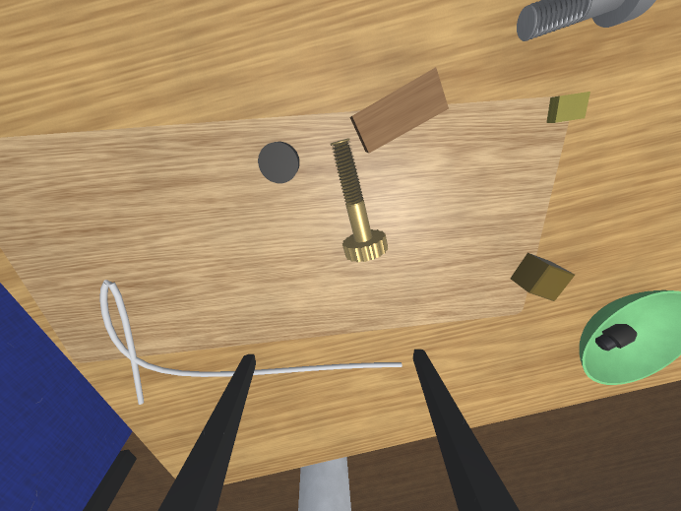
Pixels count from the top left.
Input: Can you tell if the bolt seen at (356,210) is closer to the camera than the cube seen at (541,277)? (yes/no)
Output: Yes
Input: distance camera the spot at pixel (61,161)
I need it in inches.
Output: Approximately 8.4 in
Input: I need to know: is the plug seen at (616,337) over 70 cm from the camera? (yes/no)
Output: No
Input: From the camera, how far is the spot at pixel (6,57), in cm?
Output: Approximately 18.7 cm
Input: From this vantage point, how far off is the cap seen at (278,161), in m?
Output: Approximately 0.207 m
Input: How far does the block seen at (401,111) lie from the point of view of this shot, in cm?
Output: Approximately 19.9 cm
